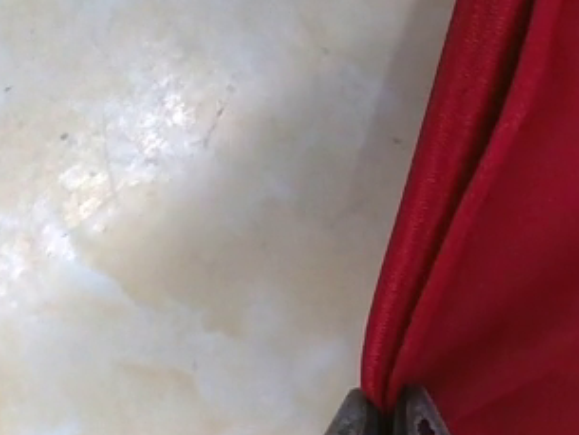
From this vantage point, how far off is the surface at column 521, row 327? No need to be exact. The depth is 15cm.
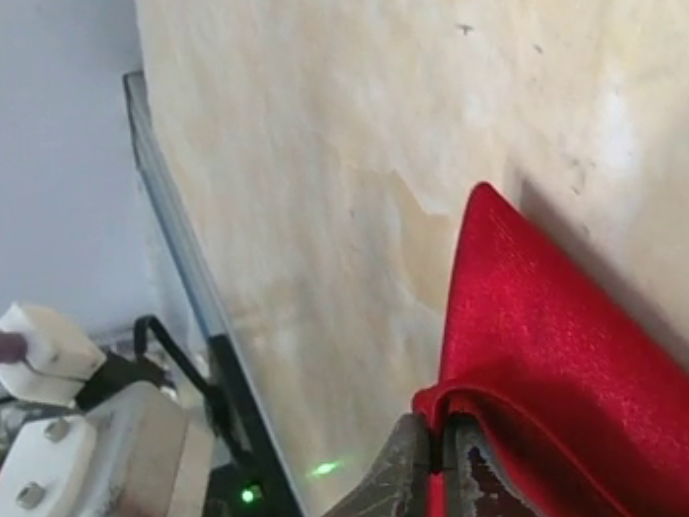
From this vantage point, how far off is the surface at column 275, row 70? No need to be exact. The depth is 27cm.
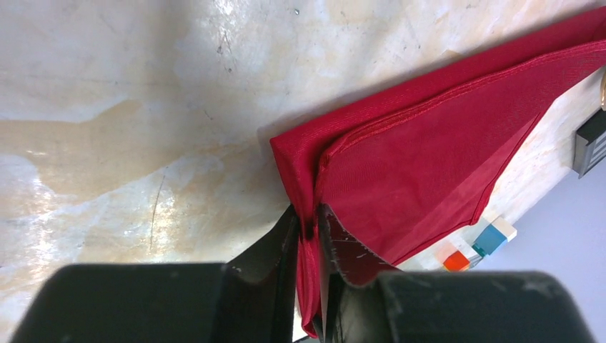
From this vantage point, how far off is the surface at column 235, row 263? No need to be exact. The depth is 8cm.
